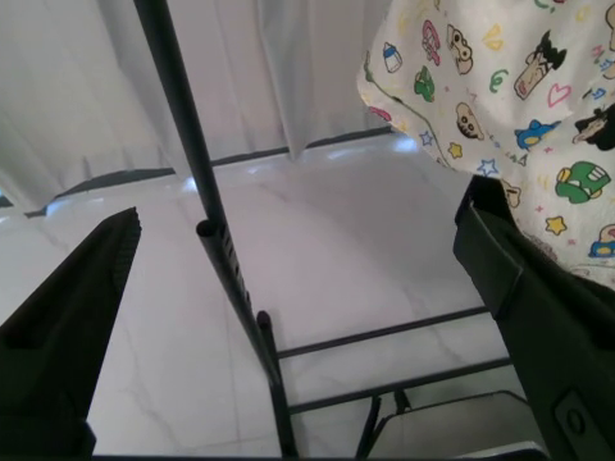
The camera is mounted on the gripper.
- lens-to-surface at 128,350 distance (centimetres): 114.8
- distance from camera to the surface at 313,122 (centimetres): 144.6
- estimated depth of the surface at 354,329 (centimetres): 118.8
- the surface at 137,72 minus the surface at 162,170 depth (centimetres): -30.8
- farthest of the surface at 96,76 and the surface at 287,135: surface at 287,135
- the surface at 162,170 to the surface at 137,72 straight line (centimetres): 39.0
